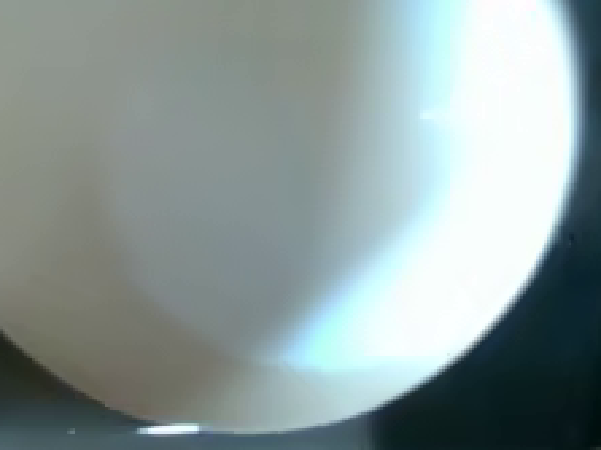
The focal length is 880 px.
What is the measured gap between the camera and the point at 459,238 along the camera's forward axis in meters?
0.073

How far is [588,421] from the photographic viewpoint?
0.088 meters

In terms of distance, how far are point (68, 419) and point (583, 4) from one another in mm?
59

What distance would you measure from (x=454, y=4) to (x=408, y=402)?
3.7 cm

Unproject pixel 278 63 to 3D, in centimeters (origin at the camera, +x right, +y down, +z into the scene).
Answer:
(-0.2, -1.2, 6.7)

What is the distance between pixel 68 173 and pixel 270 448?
0.109 feet

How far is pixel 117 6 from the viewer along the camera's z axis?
0.216 feet

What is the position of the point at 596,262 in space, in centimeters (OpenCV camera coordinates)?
(2.7, 0.4, 8.2)

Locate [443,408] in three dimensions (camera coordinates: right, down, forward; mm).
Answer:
(14, 18, 84)

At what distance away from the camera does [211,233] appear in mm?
71

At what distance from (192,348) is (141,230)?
1.2 centimetres

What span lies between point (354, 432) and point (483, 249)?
2.3 centimetres

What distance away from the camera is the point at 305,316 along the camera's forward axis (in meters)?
0.074

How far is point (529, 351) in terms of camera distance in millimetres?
83

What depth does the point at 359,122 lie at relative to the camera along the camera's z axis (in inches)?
2.71

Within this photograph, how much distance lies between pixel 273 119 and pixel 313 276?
0.044ft

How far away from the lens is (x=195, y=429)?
0.083m

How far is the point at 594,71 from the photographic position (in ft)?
0.244
